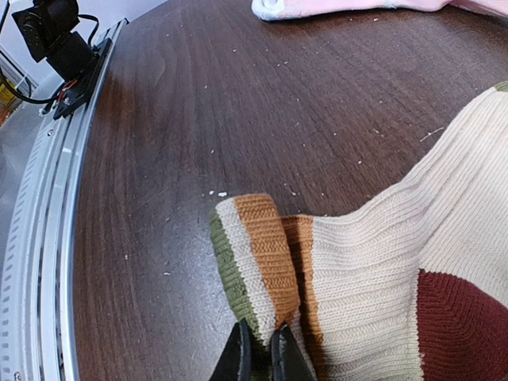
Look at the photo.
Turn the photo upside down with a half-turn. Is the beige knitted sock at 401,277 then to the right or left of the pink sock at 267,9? Left
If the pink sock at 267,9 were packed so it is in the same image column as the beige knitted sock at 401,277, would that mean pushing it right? Yes
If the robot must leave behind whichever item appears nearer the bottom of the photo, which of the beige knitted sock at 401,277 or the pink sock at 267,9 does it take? The pink sock
